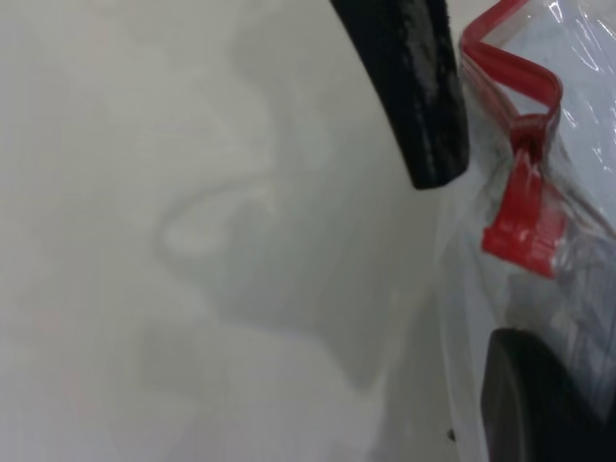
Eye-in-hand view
Point (10, 309) appears at a camera distance of 267 millimetres.
Straight-line distance, point (328, 115) to point (258, 395): 146 millimetres.
The estimated depth of point (395, 203) from the camera is 283 millimetres.
